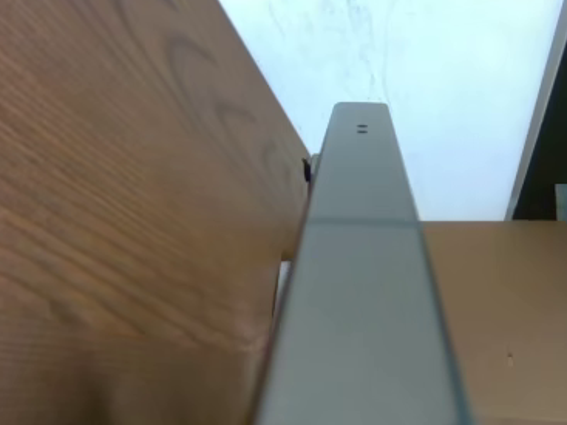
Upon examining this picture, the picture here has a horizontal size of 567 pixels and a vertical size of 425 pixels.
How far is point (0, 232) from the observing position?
30.0cm

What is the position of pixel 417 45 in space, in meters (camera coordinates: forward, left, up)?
(0.572, -0.157, 0.195)

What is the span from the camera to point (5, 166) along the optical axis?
0.995 ft

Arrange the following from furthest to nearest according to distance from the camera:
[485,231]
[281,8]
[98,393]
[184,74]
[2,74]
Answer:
[485,231], [281,8], [184,74], [98,393], [2,74]

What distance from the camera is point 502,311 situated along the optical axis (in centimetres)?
100.5

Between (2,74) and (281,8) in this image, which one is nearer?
(2,74)

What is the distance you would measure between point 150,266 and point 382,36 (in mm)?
355

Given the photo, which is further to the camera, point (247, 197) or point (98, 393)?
point (247, 197)

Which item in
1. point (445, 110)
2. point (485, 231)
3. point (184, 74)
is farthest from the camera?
point (485, 231)

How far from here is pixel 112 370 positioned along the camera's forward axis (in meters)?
0.390

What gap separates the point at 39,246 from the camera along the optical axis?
0.326 metres

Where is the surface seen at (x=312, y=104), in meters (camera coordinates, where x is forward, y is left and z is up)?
(0.720, -0.044, 0.155)

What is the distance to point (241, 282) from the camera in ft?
2.025

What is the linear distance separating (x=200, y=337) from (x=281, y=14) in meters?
0.353

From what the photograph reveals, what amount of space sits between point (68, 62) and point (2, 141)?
76 mm

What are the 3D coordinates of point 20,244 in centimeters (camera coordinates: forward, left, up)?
(31.4, 15.2, -1.9)

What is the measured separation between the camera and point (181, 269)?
484mm

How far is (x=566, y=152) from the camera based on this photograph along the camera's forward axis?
0.921 metres

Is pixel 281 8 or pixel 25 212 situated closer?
pixel 25 212

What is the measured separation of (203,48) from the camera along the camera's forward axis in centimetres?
51.7

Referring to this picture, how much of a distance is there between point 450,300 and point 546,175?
33.0cm

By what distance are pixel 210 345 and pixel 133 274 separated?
6.29 inches

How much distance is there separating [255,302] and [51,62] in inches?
15.72
